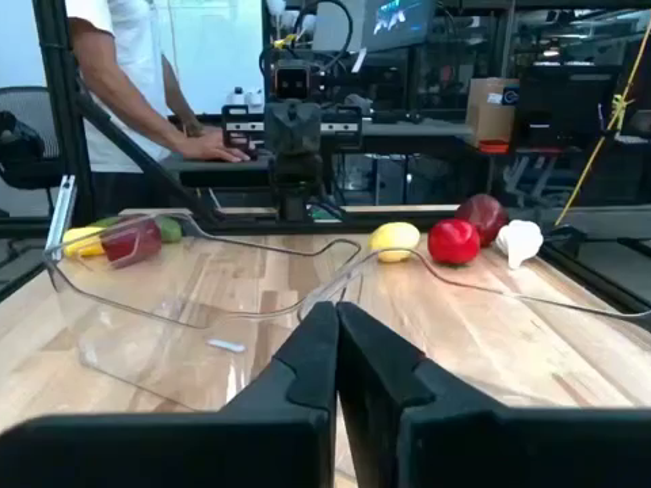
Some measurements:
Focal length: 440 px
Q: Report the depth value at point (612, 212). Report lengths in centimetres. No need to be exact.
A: 390
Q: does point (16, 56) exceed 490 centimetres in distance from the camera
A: No
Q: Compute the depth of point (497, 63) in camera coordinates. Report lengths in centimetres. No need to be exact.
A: 367
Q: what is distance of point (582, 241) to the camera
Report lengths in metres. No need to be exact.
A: 3.28
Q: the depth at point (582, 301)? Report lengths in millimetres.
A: 539
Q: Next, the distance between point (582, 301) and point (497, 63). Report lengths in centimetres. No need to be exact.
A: 366
